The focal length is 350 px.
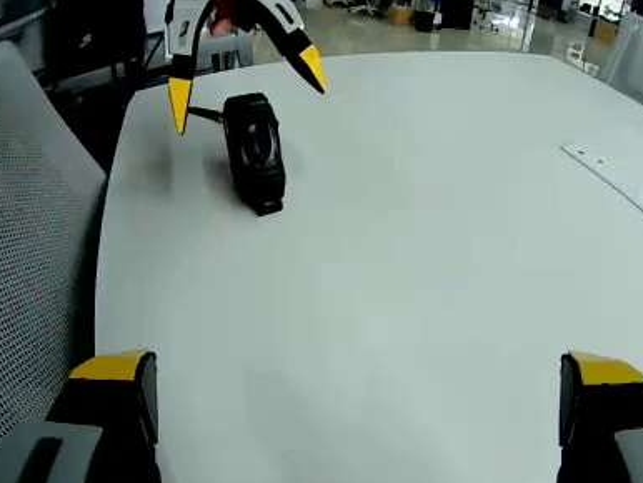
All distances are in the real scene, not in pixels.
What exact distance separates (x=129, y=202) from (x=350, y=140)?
260mm

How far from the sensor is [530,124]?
45.9 cm

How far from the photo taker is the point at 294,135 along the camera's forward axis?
1.354ft

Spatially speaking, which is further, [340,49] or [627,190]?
[340,49]

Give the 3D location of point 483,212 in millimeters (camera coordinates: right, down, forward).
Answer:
(155, -25, 313)

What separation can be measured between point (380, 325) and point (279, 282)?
8.0 cm

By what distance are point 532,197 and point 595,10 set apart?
621.8 centimetres

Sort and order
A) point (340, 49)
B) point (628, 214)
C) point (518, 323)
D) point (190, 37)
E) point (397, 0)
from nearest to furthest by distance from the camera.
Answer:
point (518, 323), point (190, 37), point (628, 214), point (340, 49), point (397, 0)

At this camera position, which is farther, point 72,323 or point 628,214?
point 628,214

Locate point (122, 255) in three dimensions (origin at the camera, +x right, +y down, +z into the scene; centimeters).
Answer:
(-17.4, 1.7, 27.5)

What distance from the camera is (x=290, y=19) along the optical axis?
28.1cm

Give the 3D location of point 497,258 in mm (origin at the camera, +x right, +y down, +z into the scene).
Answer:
(146, 18, 271)

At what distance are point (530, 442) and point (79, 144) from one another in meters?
0.479

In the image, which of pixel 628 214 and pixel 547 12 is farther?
pixel 547 12

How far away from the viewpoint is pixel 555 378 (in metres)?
0.191

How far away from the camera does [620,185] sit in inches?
13.48

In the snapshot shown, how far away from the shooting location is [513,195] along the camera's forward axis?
1.084 feet

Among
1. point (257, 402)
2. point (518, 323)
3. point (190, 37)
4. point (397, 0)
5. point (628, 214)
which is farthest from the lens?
point (397, 0)

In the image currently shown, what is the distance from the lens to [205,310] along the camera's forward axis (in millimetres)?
241

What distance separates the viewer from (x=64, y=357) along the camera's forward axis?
0.679 ft

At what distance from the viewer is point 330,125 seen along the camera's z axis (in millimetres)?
432

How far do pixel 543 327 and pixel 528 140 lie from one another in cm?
31.1

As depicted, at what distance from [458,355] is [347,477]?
0.107m
